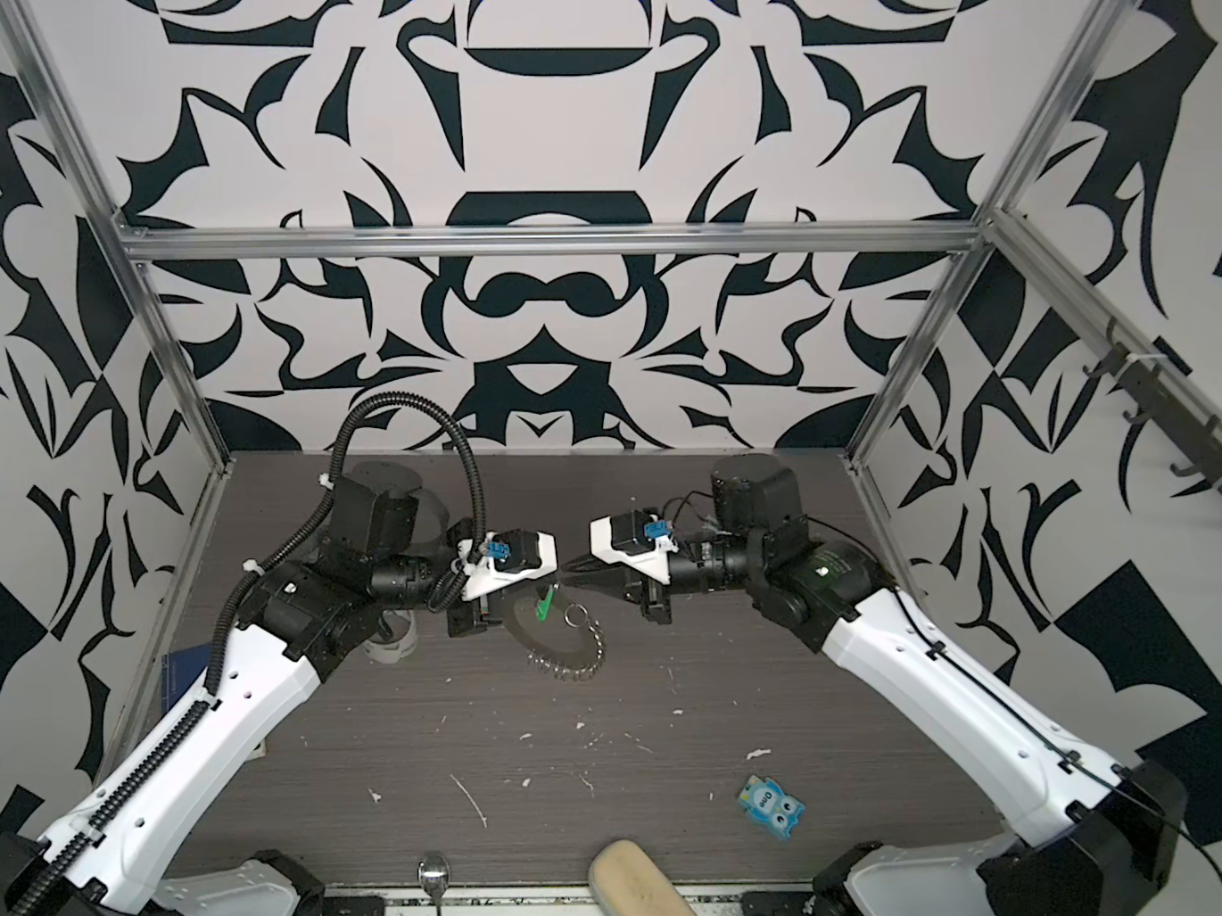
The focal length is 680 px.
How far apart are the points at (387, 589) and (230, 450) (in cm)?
83.9
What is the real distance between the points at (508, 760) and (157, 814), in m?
0.535
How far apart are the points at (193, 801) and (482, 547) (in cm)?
26.2
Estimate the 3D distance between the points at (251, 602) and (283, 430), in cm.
80.8
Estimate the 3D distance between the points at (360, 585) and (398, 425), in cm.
73.4
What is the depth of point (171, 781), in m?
0.421
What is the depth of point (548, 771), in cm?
87.5
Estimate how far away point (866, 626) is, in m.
0.501
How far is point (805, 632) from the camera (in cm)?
54.7
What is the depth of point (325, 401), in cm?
118.5
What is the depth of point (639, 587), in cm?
61.5
